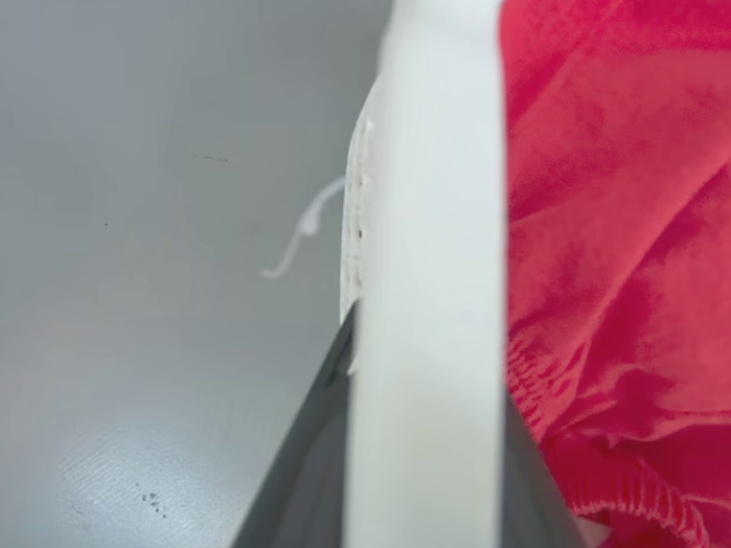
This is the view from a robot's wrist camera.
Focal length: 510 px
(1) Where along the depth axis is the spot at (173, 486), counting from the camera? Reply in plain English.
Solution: Seen from the camera, the spot at (173, 486) lies at a depth of 30 cm.
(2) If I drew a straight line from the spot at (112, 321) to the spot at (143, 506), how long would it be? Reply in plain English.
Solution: In the real scene, the spot at (112, 321) and the spot at (143, 506) are separated by 11 cm, point to point.
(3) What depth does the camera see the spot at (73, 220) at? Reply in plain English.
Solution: The spot at (73, 220) sits 26 cm from the camera.
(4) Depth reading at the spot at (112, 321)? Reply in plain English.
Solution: From the lens, the spot at (112, 321) is about 27 cm away.
